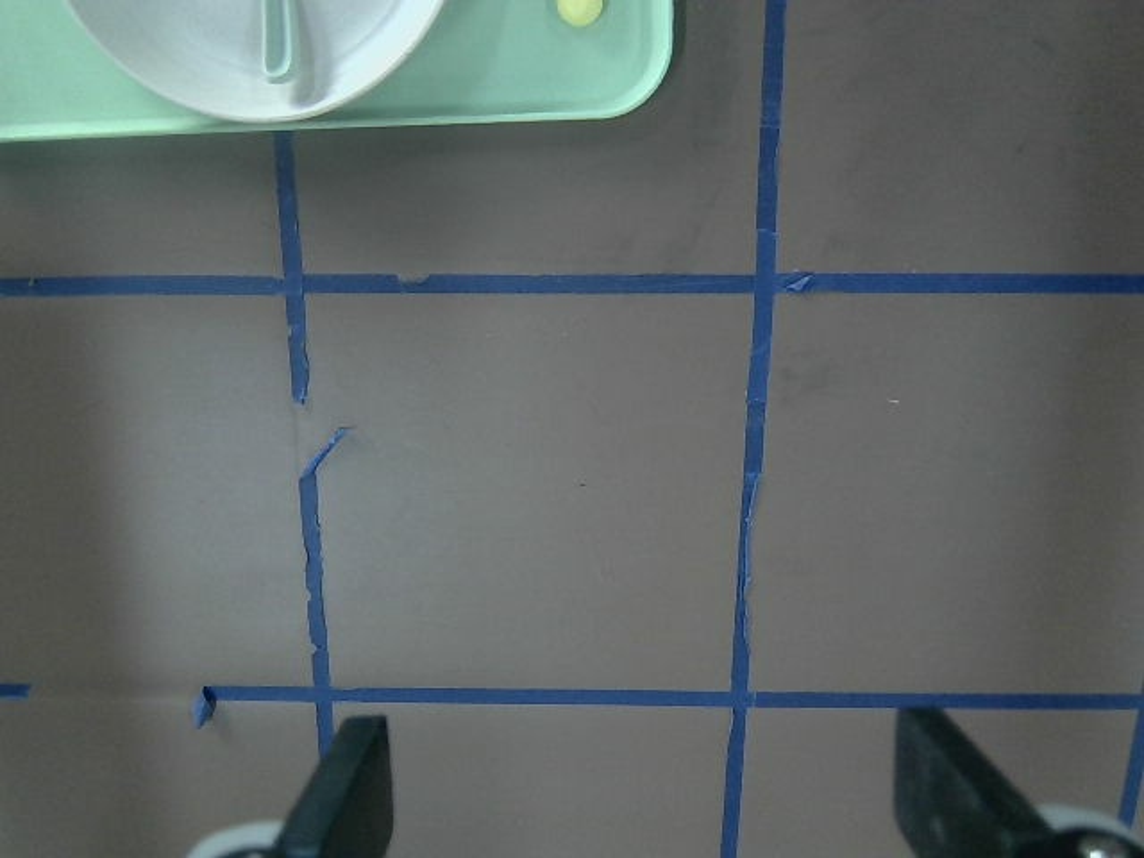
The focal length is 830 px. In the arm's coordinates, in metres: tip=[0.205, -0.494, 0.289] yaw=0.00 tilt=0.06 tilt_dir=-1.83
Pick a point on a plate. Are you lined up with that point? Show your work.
Plate: at (179, 54)
Spot straight below the gripper: (610, 449)
Error right in the image ≈ -0.205 m
Error up in the image ≈ 0.203 m
Image right, in the arm's axes = (cos(yaw), sin(yaw)) = (cos(0.00), sin(0.00)) = (1.000, 0.000)
Image up, in the arm's axes = (-sin(yaw), cos(yaw)) = (0.000, 1.000)
Move = error right × image right + error up × image up = -0.205 × (1.000, 0.000) + 0.203 × (0.000, 1.000) = (-0.205, 0.203) m
Target = tip + move = (0.205, -0.494) + (-0.205, 0.203) = (0.000, -0.291) m
Length of the move = √((-0.205)² + 0.203²) = 0.289 m
Lined up (within 0.02 m)? 0.289 ≥ 0.02, so no
